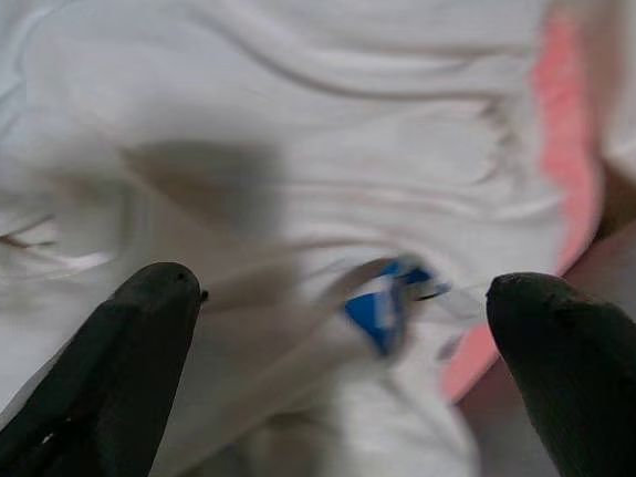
The small blue tag seen at (383, 309) from the spot at pixel (246, 59), distance?

4.3 inches

farther from camera: the spot at pixel (565, 114) or the spot at pixel (519, 360)?

the spot at pixel (565, 114)

In the actual world, the spot at pixel (519, 360) is how far from the spot at pixel (565, 114)?

6.0 inches

